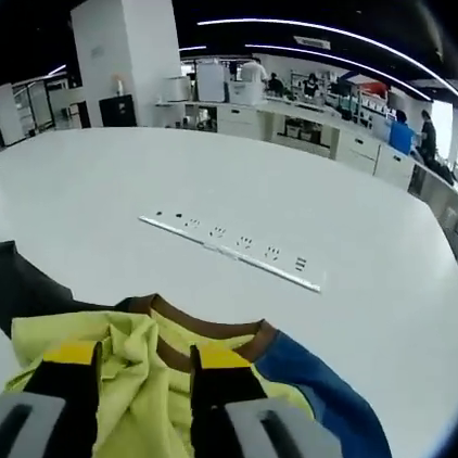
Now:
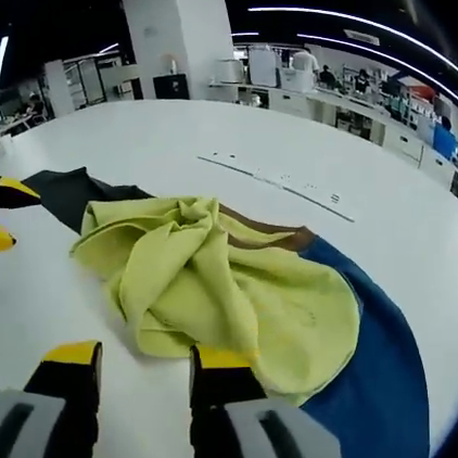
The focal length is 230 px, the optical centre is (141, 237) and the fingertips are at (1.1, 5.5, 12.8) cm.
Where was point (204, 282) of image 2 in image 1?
[143, 436]
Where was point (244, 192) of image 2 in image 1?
[193, 269]
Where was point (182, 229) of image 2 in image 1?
[116, 378]
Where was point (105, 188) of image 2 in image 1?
[34, 278]
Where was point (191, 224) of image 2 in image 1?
[126, 364]
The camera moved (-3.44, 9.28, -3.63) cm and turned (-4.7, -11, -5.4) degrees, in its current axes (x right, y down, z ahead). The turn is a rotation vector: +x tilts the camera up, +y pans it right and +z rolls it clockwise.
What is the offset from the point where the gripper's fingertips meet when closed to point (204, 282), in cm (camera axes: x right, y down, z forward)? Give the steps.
In image 1: (143, 436)
Lens distortion: too large to triangulate
Depth ≈ 15.4 cm
Right of the camera ≈ 4.4 cm
Down from the camera ≈ 3.1 cm
Offset = (right, down, depth) − fingertips = (4.4, 3.1, 15.4) − (1.1, 5.5, 12.8) = (3.3, -2.4, 2.6) cm
Would the fingertips close on that exact spot? no
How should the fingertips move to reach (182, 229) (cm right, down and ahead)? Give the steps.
In image 1: (116, 378)
Lens distortion: too large to triangulate
Depth ≈ 17.7 cm
Right of the camera = (x − centre x) × depth / focal length = (182 − 141) × 17.7 / 230 = 3.2 cm
Down from the camera = (y − centre y) × depth / focal length = (229 − 237) × 17.7 / 230 = -0.6 cm
Offset = (right, down, depth) − fingertips = (3.2, -0.6, 17.7) − (1.1, 5.5, 12.8) = (2.1, -6.1, 4.9) cm
Would the fingertips close on that exact spot? no
